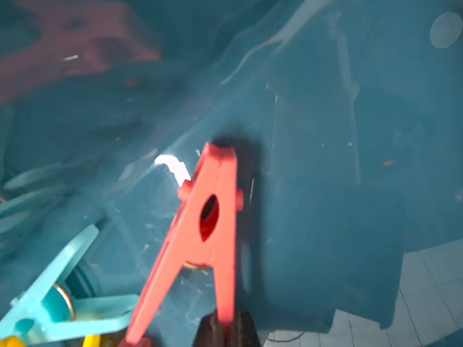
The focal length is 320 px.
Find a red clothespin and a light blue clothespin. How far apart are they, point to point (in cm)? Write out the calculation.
Red clothespin: pixel (198, 244), depth ≈ 8.6 cm
Light blue clothespin: pixel (46, 317), depth ≈ 10.5 cm
Offset in the image plane ≈ 5.9 cm
Depth offset = 10.5 − 8.6 = 1.9 cm
Straight-line distance = √(offset in the image plane² + depth offset²) = √(5.9² + 1.9²) = 6.2 cm
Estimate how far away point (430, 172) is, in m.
0.077
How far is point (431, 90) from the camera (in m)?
0.073
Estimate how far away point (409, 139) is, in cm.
7.6
